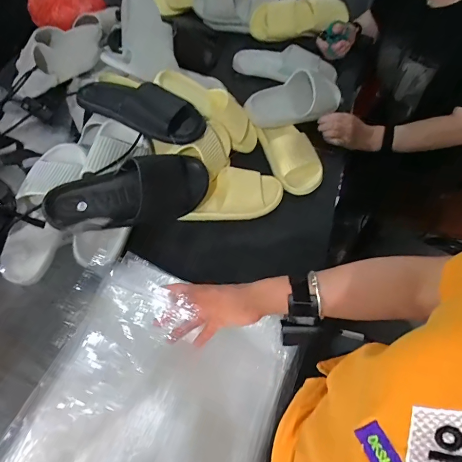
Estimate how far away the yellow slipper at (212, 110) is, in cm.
77.2
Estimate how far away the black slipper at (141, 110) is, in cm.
68.1
